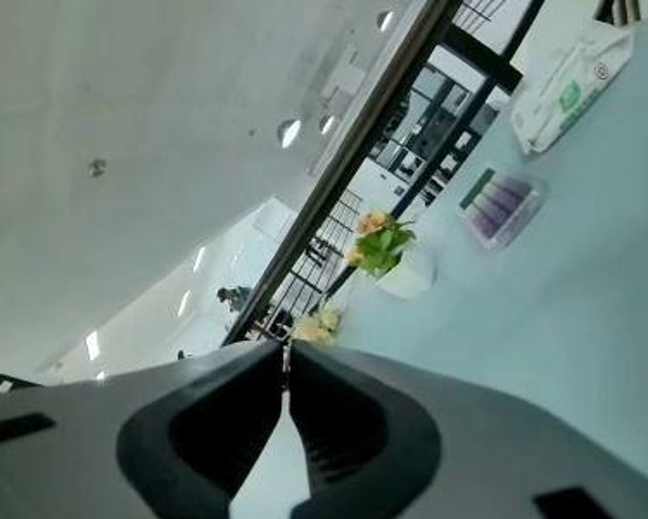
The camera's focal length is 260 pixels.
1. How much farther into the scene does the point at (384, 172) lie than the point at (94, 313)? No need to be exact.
About 4.5 meters.
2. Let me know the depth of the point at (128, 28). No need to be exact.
About 1.5 meters.
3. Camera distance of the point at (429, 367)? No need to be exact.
About 0.3 meters.
